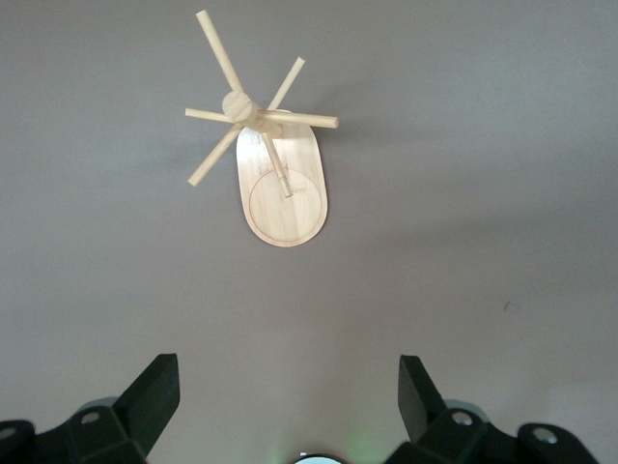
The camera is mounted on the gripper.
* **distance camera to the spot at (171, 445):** 71 cm
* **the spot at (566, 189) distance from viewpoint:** 61 cm
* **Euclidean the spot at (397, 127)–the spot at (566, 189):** 30 cm
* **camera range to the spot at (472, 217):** 62 cm
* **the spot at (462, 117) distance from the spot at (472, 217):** 16 cm
